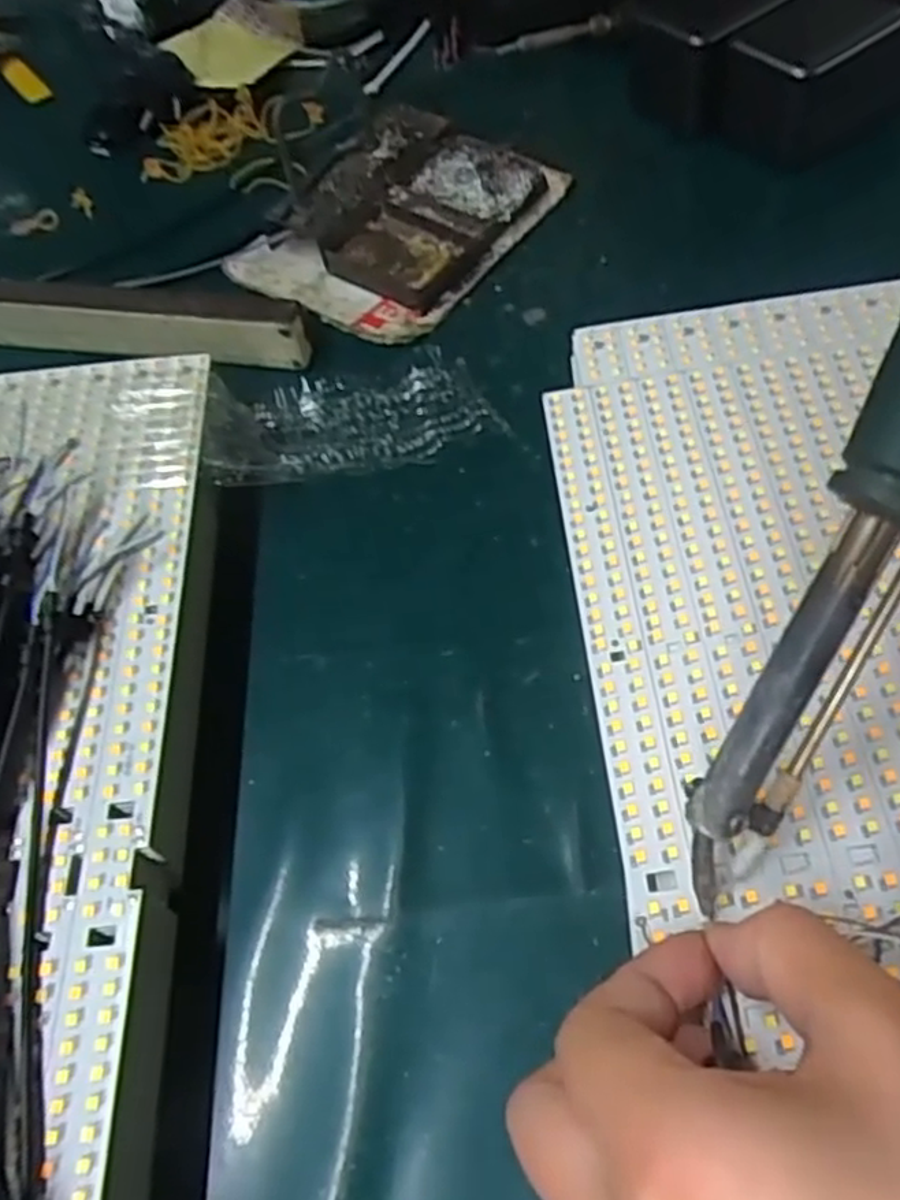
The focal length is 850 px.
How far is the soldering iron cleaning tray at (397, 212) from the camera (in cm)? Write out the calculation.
Endpoints: (224, 272), (570, 177)
Physical size ≈ 18.4 cm
Apparent size = √((570 - 224)² + (272 - 177)²) = 359 px
Distance from the camera = focal length · physical size / apparent size = 850 · 18.4 / 359 = 43.6 cm
